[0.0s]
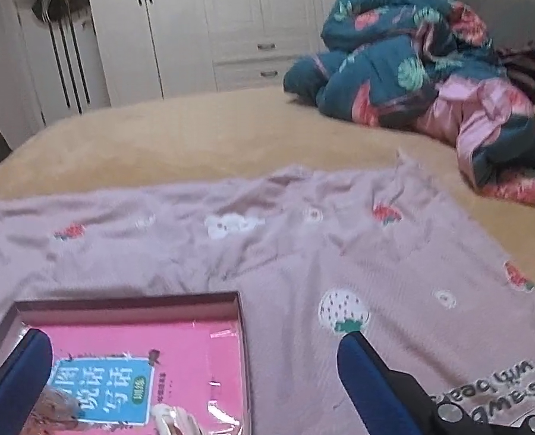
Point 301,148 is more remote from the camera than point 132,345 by 0.55m.
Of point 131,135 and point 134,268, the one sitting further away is point 131,135.
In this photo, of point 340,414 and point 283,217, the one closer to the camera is point 340,414.
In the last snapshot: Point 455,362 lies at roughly 0.33m from the camera.
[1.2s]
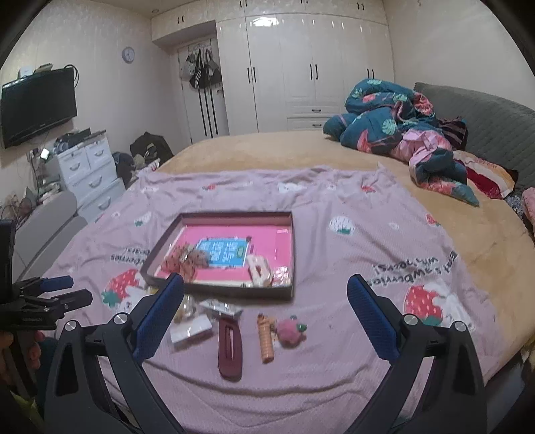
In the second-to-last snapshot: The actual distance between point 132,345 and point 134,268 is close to 0.13m.
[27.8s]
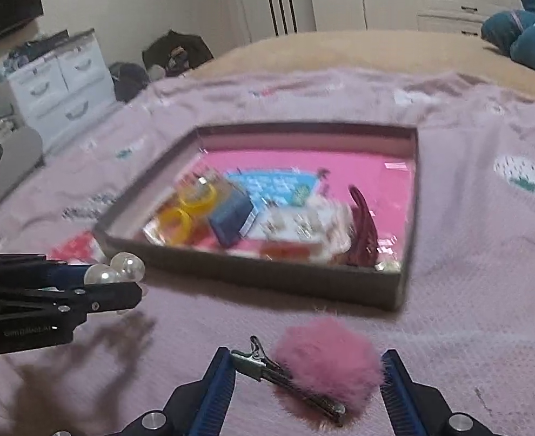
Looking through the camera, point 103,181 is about 0.48m away.
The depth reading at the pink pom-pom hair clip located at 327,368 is 0.09m.
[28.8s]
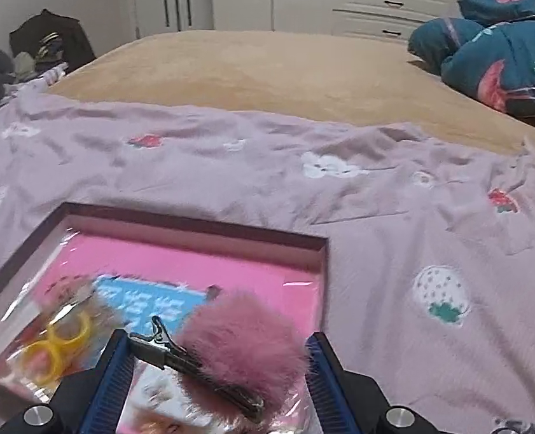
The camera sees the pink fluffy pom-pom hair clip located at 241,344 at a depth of 0.10m.
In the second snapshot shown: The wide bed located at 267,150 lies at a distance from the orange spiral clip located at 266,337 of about 1.06m.
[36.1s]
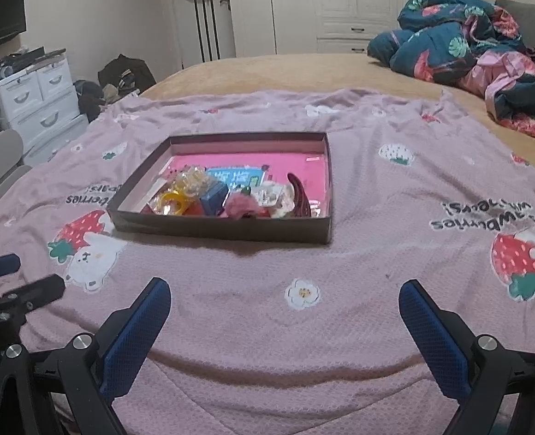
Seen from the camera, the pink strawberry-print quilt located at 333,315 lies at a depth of 0.24m.
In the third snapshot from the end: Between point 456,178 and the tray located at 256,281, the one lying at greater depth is point 456,178.
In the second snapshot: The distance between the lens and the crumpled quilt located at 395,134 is 0.85m.
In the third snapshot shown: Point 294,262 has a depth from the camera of 0.22m.
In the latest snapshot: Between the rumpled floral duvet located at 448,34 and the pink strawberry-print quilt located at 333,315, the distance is 1.20m.
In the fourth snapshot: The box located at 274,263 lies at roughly 0.39m from the camera.
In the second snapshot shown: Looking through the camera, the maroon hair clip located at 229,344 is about 0.25m away.
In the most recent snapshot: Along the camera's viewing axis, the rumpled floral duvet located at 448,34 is 0.80m out.
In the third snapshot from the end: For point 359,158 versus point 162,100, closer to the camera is point 359,158.
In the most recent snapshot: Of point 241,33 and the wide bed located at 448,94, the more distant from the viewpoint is point 241,33.
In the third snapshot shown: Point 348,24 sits 2.25m from the camera.
